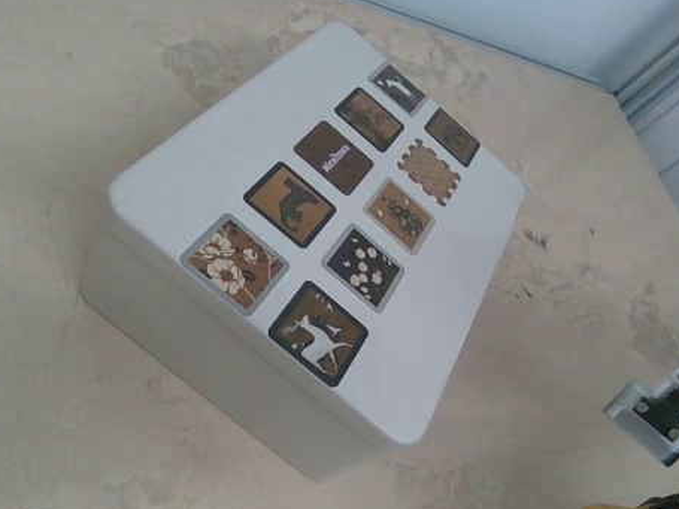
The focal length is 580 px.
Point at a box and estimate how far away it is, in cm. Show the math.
Position in the image: (315, 267)
Endpoints: (179, 132), (454, 363)
Apparent size = √((454 − 179)² + (363 − 132)²) = 359 px
True size ≈ 17.7 cm
Distance from the camera = focal length × true size ÷ apparent size = 580 × 17.7 ÷ 359 = 28.6 cm
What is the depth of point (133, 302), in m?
0.285
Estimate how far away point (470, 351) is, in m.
0.432
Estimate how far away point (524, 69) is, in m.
0.707
